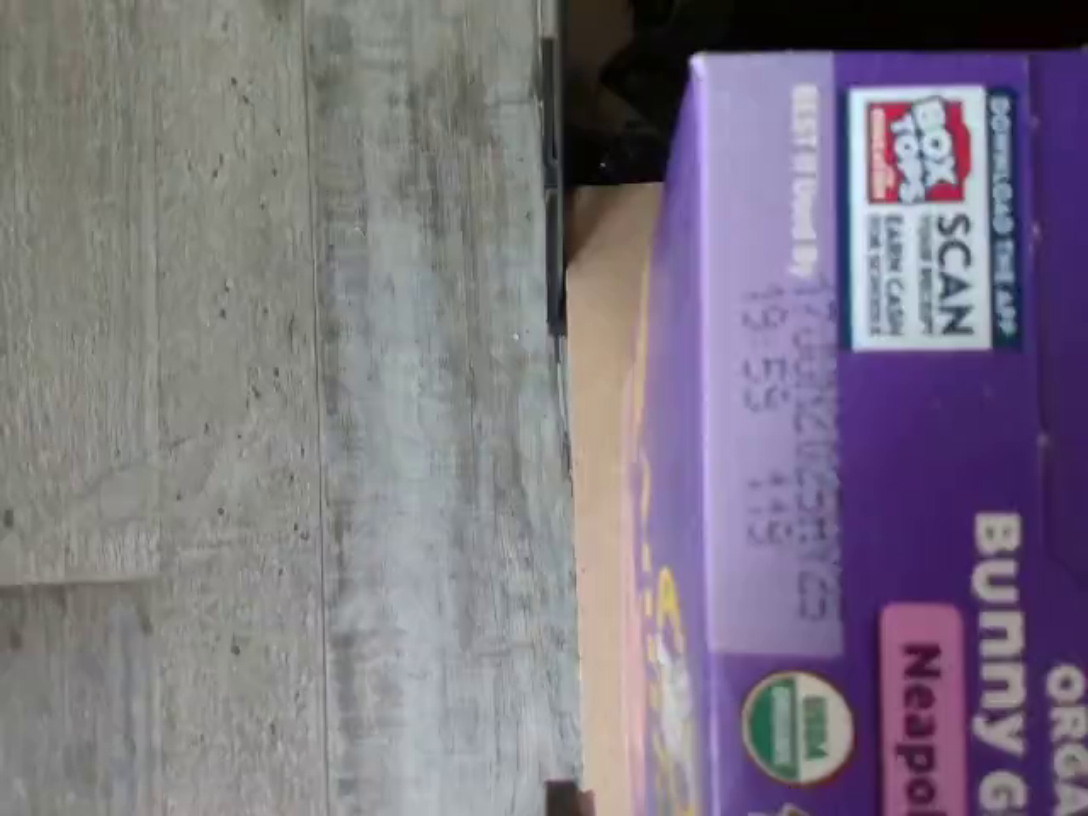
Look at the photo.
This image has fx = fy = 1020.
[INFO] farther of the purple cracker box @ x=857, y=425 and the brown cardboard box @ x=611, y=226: brown cardboard box
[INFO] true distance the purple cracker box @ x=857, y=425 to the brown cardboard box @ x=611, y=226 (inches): 8.4
